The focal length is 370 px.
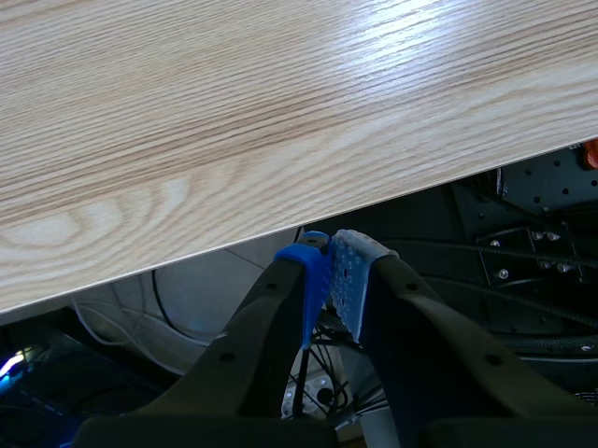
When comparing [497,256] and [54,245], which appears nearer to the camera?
[54,245]

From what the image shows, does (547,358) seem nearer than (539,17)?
No

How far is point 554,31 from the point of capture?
15.6 cm

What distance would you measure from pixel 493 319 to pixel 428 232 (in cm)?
11.1

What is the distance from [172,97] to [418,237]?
0.291 meters

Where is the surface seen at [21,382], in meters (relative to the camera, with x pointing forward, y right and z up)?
(0.853, -0.656, -0.354)

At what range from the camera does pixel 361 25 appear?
0.158 meters

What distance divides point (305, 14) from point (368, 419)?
37.1 centimetres

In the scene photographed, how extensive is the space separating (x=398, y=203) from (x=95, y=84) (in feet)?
0.967

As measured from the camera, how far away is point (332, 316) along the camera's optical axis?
38.0 cm

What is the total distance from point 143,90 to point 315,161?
0.082 meters

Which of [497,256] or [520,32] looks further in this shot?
[497,256]

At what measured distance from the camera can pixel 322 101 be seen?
0.158 metres

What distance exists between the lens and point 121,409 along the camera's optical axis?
2.789 ft

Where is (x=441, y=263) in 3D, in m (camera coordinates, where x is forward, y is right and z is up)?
(0.378, 0.144, -0.033)

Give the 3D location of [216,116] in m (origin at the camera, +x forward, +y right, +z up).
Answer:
(0.159, -0.037, 0.050)

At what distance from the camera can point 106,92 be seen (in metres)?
0.161

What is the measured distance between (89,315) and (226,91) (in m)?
0.942

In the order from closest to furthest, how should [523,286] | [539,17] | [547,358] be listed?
[539,17], [547,358], [523,286]

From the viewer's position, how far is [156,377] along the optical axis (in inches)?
34.34

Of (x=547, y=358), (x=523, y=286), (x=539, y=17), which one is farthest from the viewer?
(x=523, y=286)

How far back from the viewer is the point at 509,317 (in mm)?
374

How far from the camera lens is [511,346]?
1.097 feet
